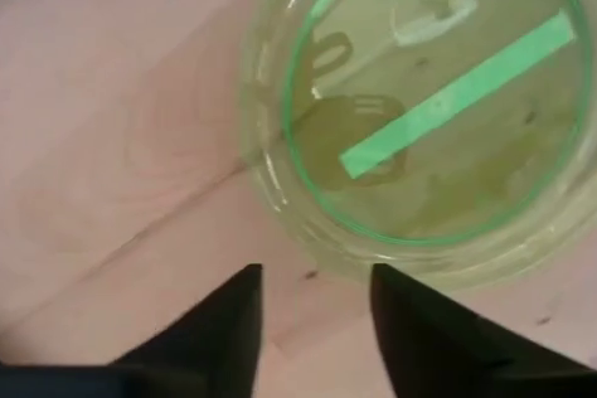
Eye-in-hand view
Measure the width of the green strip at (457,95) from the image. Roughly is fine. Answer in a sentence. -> I'd put it at 12mm.
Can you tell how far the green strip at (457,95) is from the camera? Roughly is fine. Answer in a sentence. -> It's 154mm away.
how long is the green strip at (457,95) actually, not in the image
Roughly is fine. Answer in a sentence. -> I'd say 96mm.
